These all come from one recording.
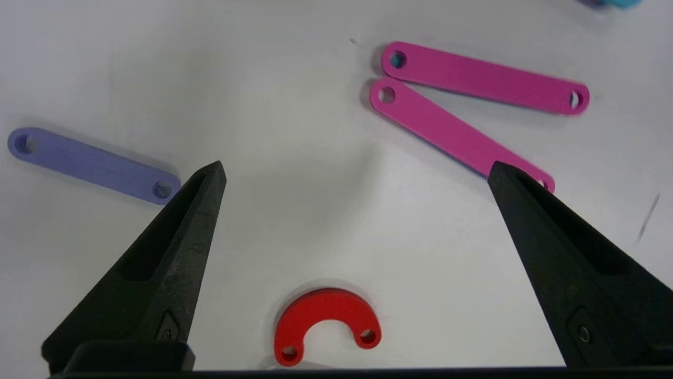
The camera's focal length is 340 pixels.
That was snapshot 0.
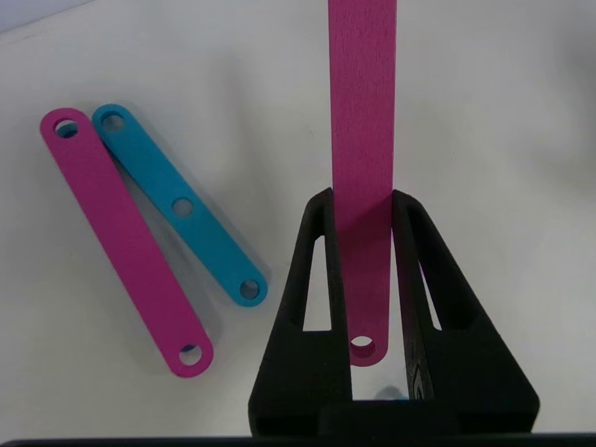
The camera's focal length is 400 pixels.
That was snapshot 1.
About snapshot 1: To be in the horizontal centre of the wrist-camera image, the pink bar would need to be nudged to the right.
